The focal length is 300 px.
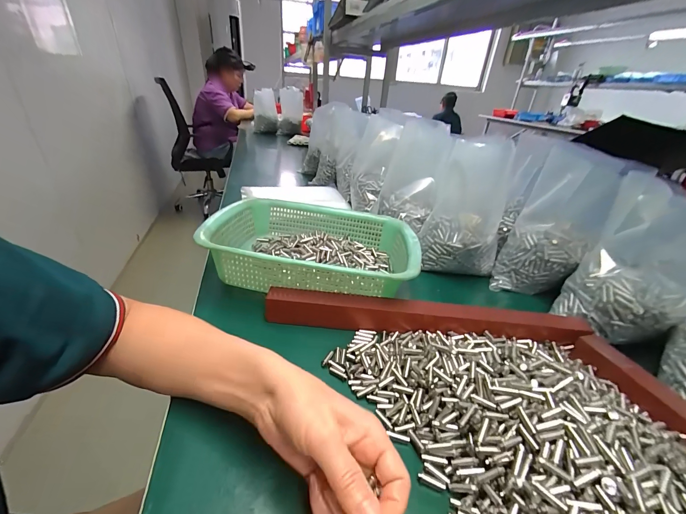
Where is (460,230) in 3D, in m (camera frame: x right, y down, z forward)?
(0.190, -0.043, 0.479)

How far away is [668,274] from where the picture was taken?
346 mm

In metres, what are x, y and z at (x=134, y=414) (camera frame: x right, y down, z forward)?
(-0.314, 0.238, 0.448)

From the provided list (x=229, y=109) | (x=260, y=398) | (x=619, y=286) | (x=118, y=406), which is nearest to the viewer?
(x=260, y=398)

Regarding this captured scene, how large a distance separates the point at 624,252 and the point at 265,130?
174.2cm

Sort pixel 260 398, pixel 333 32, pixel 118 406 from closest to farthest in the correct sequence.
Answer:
pixel 260 398
pixel 118 406
pixel 333 32

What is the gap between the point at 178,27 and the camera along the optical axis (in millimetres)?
2164

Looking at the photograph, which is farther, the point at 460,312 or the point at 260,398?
the point at 460,312

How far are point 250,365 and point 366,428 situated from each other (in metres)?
0.098

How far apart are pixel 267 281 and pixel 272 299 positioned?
38mm

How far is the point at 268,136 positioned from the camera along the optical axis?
1.750 metres

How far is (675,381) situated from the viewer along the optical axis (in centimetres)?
30.9

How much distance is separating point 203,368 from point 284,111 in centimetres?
224.9

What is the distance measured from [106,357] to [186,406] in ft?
0.281

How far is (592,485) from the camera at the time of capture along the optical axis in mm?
196

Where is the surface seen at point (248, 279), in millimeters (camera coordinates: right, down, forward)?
(-124, 29, 390)

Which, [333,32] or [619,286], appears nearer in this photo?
[619,286]

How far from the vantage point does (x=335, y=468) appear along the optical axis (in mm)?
171

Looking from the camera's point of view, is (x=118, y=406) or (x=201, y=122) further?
(x=201, y=122)

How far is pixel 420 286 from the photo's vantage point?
517mm

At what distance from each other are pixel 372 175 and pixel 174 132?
219.3cm

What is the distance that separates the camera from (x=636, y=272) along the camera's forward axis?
0.354 m

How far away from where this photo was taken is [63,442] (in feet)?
1.325
